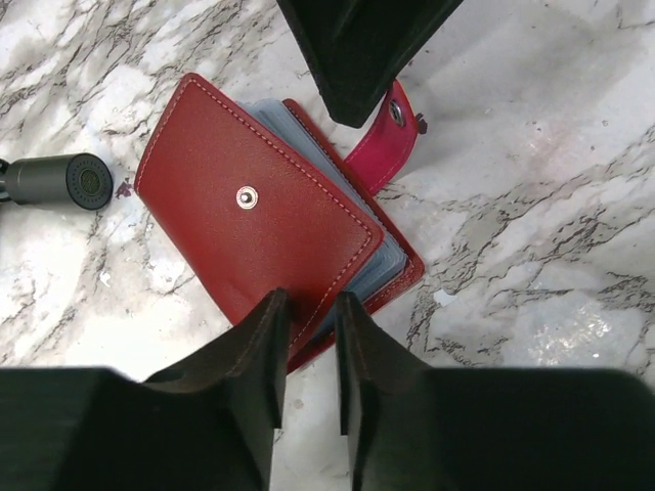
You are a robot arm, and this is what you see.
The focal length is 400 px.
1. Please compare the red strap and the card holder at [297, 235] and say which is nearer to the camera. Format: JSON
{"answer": "card holder"}
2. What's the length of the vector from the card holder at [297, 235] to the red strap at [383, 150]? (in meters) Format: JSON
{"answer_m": 0.056}
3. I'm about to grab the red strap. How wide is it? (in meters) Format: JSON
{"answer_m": 0.020}
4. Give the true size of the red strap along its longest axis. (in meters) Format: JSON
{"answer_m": 0.037}
